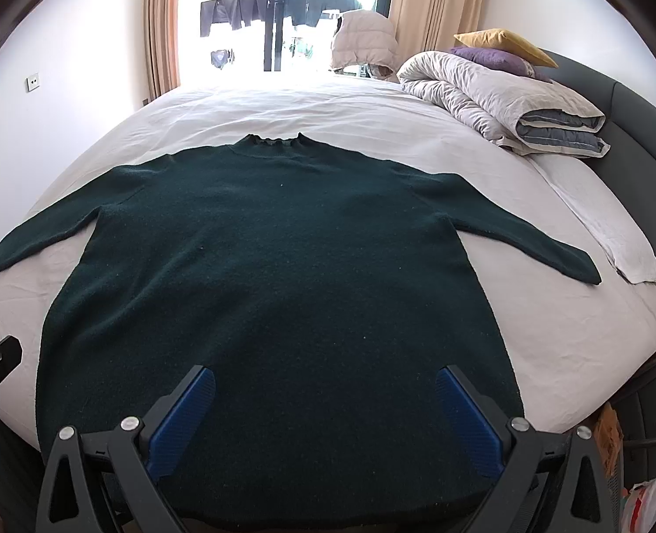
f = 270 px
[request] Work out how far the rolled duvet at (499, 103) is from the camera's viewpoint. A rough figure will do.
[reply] approx. 71 centimeters
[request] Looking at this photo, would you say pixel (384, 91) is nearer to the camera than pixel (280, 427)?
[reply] no
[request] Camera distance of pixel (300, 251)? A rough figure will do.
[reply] approx. 27 centimeters
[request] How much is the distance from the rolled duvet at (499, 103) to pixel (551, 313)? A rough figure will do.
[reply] approx. 87 centimeters
